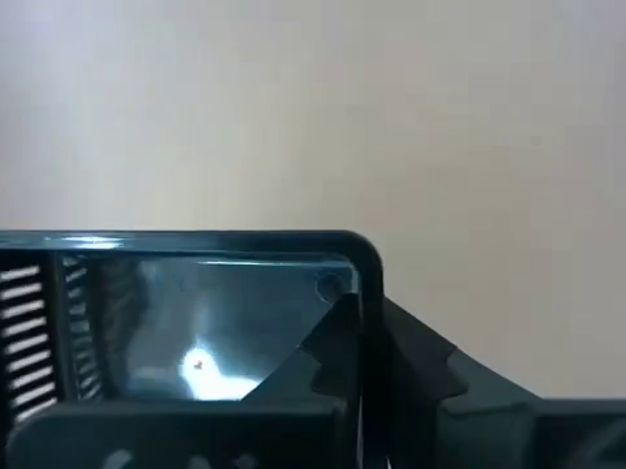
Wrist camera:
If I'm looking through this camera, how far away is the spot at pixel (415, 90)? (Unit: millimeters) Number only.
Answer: 231
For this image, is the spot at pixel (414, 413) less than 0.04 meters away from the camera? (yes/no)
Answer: no
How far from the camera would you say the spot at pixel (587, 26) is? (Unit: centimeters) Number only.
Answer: 21
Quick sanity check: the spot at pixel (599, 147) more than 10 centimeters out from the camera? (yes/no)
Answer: yes
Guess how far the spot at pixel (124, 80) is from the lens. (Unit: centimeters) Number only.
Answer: 29
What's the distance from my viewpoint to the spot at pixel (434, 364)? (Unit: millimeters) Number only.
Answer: 67
